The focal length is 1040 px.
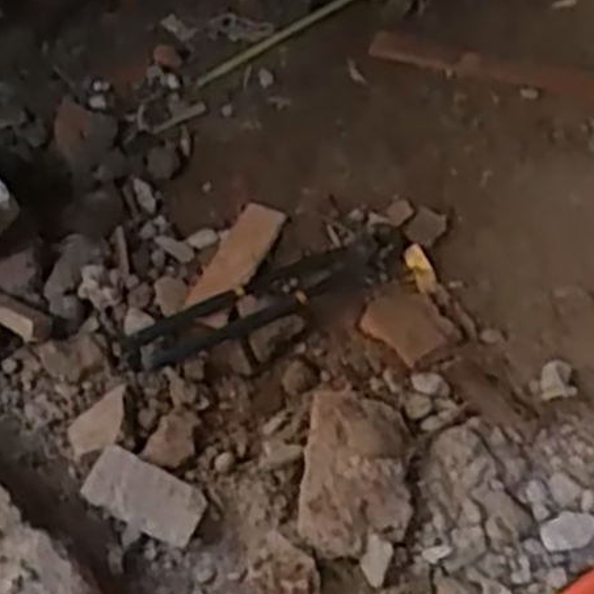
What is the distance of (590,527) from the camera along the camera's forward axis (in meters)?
0.659

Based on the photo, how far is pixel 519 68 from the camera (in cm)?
90.6

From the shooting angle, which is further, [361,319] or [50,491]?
[361,319]

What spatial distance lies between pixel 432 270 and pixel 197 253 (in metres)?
0.177

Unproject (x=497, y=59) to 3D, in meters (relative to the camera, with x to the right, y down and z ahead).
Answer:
(0.172, -0.204, 0.907)

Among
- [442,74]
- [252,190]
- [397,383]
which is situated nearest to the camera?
[397,383]

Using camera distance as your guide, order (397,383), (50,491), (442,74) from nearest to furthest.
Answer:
(50,491) → (397,383) → (442,74)

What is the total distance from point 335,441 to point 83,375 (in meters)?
0.181

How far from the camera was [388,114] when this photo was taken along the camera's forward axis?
2.891 feet

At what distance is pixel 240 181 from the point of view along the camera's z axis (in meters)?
0.825

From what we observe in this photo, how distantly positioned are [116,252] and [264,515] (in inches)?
9.59

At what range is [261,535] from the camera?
2.179 ft

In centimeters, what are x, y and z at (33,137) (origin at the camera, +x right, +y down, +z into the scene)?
(-21.7, -13.2, 85.0)

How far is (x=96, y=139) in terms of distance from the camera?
86.3 centimetres

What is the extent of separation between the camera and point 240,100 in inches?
34.97

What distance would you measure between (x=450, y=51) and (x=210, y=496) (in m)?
0.454

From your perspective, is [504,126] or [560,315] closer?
[560,315]

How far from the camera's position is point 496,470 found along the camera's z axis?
0.680 m

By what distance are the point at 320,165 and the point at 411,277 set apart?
0.435 feet

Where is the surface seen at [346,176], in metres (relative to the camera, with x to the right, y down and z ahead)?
(0.040, -0.097, 0.840)

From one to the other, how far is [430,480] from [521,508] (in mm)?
59

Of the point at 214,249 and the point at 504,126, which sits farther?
the point at 504,126

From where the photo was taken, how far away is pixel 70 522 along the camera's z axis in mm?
651
